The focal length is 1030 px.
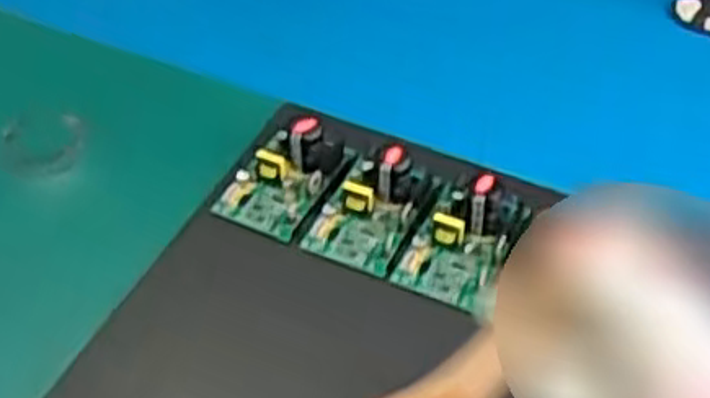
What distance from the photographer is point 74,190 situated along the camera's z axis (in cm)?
83.1

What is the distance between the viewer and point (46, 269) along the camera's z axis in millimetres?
801

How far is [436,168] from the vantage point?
2.650 ft

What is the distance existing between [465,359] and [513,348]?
0.017m

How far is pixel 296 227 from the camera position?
771 millimetres

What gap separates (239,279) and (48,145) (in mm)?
214

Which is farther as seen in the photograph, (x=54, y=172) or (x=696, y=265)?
(x=54, y=172)

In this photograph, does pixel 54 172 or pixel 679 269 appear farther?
pixel 54 172

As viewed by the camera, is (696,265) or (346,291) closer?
(696,265)

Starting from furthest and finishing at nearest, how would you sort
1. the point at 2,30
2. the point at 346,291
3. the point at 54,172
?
1. the point at 2,30
2. the point at 54,172
3. the point at 346,291

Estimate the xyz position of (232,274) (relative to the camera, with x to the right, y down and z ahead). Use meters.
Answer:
(-0.090, 0.056, 0.759)

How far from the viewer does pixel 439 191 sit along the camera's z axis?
802 mm

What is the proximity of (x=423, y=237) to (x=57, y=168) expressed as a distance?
0.305 meters

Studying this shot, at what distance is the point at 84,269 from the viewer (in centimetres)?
81.1

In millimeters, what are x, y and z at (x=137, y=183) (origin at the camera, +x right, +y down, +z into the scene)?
(-180, -13, 859)

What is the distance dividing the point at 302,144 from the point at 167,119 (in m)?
0.162

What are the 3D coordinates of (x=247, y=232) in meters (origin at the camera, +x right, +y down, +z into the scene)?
(-0.080, 0.025, 0.769)

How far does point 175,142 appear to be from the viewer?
886 mm

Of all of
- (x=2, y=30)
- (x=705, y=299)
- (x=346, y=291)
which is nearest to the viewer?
(x=705, y=299)

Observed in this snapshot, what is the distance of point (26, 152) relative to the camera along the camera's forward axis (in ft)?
2.750

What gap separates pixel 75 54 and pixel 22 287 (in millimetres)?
234

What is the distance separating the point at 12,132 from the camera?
0.849 m

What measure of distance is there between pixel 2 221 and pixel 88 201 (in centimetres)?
6.8
